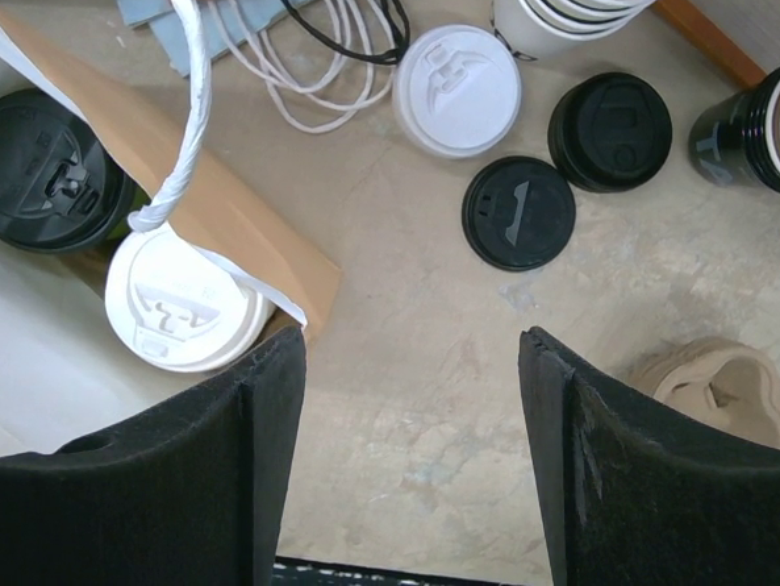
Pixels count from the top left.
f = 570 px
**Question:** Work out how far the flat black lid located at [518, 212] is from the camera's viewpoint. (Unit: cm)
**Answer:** Around 44.0 cm.

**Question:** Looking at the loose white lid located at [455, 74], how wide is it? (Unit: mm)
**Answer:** Around 88 mm.

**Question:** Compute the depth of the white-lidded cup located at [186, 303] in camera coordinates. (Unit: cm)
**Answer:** Around 31.2 cm.

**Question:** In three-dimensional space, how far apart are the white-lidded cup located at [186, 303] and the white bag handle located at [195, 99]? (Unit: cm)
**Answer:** Around 23.2 cm.

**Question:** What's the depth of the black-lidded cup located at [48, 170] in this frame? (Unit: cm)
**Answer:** Around 29.9 cm.

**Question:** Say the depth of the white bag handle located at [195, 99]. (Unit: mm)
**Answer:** Around 102 mm.

